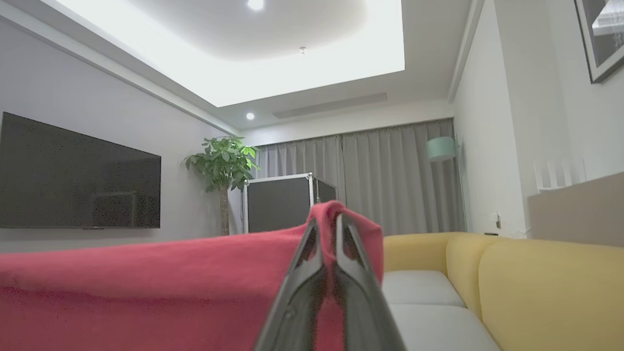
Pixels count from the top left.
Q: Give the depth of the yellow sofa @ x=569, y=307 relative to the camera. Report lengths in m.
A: 0.52
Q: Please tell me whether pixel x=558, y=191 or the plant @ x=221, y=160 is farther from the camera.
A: plant @ x=221, y=160
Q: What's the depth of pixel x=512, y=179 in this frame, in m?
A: 1.64
